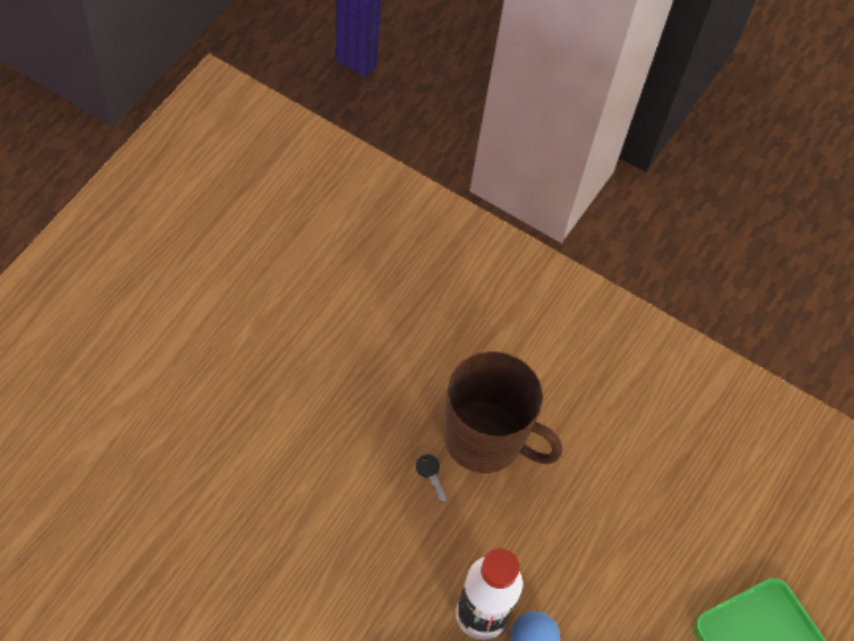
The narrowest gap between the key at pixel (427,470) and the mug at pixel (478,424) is 0.5 inches.
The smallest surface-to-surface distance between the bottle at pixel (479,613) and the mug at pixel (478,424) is 4.3 inches.
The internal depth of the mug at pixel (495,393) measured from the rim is 3.7 inches.
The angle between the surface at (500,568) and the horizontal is 0 degrees.
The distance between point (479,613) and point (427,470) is 7.0 inches.
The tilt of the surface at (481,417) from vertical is 90 degrees.
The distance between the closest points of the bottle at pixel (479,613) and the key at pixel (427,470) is 3.5 inches.
